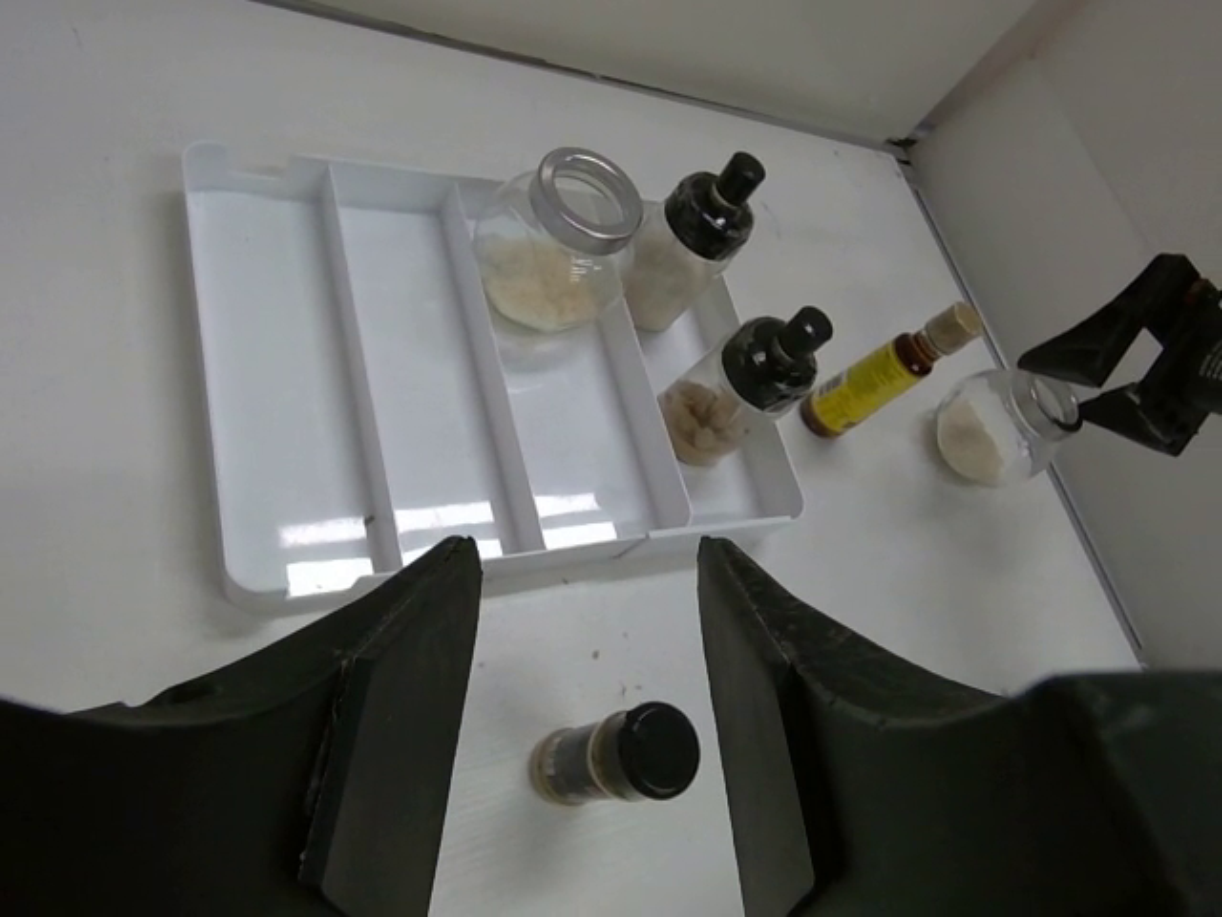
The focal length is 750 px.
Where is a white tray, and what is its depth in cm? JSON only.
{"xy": [388, 421], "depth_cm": 43.7}
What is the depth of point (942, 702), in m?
0.07
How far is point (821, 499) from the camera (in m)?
0.59
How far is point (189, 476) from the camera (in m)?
0.37
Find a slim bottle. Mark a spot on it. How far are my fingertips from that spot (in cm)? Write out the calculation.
Where the fingertips would meet: at (586, 551), depth ≈ 14.9 cm
Slim bottle: at (881, 377), depth ≈ 55.5 cm
Forward = object depth − fingertip depth = 55.5 − 14.9 = 40.6 cm
Right of the fingertips ≈ 20.3 cm
Down from the fingertips ≈ -8.5 cm
Straight-line distance = √(forward² + right² + down²) = √(40.6² + 20.3² + (-8.5)²) = 46.2 cm
